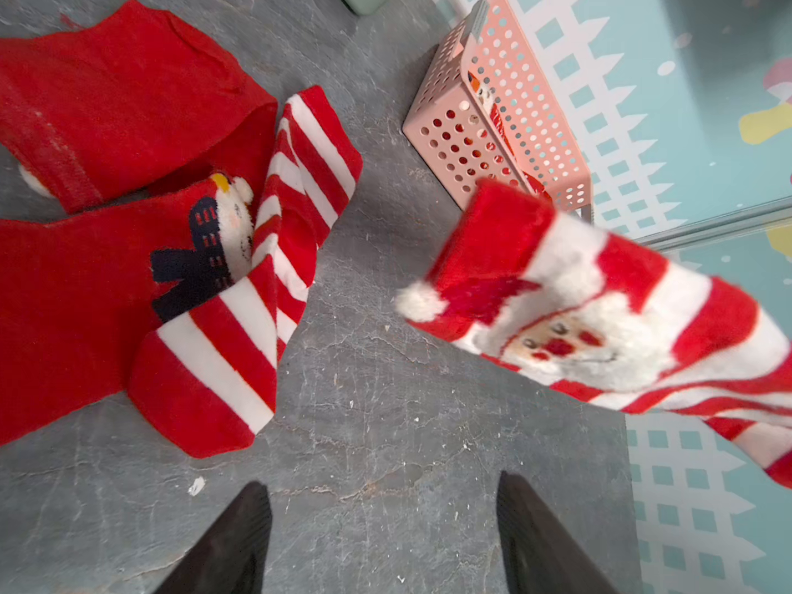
### remaining fingertip advance to the striped sock at (235, 340)? Answer in centimetres. Digits only.
9.1

### remaining fingertip advance to the plain red sock at (91, 97)? Answer in centimetres. Digits only.
13.0

### Identify whether the striped sock at (235, 340) is left or right of the gripper in the image.
left

### How far is the plain red sock at (91, 97) displaced sideways from the gripper fingers? Answer in centimetres.
13.4 to the left

### How much do I need to move up or down, in my own frame, to center the gripper on the plain red sock at (91, 97)? Answer in centimetres.
8.6 up

